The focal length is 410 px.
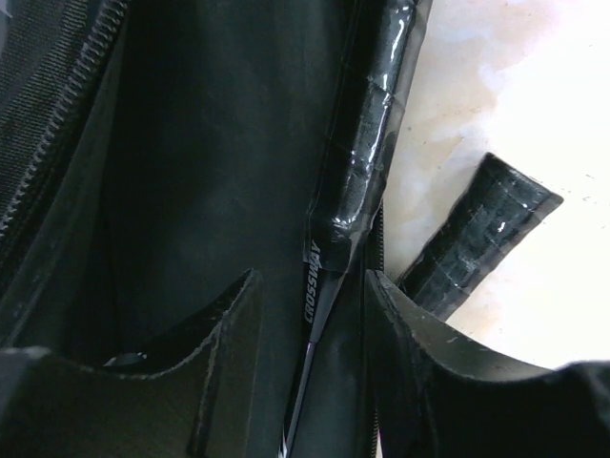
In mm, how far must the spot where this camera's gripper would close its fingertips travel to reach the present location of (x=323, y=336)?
26

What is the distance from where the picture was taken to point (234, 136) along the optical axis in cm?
18.7

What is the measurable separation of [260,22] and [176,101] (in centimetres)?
5.0

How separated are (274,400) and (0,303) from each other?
0.409 feet

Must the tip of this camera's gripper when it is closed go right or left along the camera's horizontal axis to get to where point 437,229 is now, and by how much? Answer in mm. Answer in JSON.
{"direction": "right", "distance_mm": 48}

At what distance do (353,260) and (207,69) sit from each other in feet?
0.349

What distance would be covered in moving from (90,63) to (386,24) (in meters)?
0.083

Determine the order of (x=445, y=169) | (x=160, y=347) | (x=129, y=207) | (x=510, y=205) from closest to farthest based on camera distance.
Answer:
(x=160, y=347) → (x=510, y=205) → (x=445, y=169) → (x=129, y=207)

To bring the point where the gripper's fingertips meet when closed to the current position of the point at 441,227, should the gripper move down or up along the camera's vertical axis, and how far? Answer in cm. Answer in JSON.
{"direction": "up", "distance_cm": 2.0}

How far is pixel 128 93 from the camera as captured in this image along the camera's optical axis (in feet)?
0.596

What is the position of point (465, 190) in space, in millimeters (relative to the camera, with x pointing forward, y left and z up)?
(151, -60, 14)

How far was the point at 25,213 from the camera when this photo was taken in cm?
9.2

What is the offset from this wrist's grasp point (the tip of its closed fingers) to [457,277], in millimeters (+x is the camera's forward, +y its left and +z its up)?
(4, -54, 1)

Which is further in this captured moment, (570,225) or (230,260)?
(230,260)

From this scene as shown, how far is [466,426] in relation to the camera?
0.053m

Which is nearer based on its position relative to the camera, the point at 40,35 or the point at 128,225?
the point at 40,35

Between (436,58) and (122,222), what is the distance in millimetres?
155

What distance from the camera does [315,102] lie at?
17.5 cm

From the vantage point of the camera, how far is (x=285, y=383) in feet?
0.598

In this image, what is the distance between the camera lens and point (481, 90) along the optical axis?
0.515ft

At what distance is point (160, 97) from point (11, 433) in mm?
176

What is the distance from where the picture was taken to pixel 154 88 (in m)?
0.183

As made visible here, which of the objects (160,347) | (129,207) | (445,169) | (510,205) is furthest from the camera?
(129,207)

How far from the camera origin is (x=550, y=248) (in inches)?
6.20

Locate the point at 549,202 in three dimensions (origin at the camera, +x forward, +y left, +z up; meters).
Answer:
(0.135, -0.082, 0.009)

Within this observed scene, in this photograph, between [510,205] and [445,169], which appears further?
[445,169]

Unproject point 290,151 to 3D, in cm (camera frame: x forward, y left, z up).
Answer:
(18.3, 0.6, 3.4)
